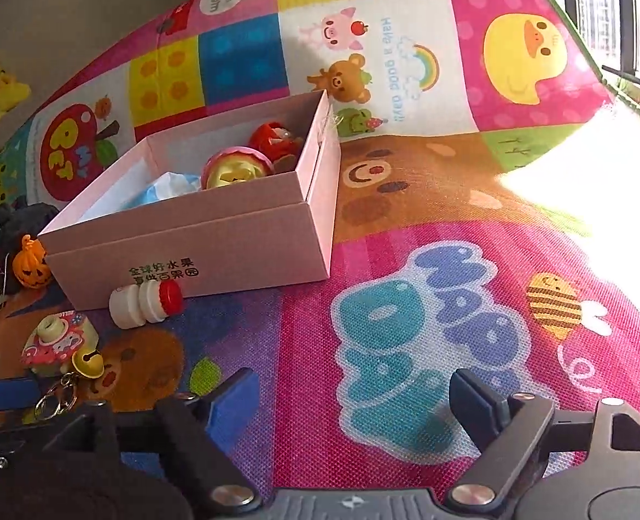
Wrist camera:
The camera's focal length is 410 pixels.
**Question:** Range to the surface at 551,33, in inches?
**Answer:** ~15.2 in.

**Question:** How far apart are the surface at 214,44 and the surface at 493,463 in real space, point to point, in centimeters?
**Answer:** ~49.0 cm.

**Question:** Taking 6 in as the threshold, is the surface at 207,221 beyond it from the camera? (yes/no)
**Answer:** Yes.

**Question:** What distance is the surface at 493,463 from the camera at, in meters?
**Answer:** ~0.061 m.

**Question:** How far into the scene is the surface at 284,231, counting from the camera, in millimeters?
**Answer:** ~216 mm.

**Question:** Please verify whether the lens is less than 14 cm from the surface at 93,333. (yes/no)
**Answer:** No.

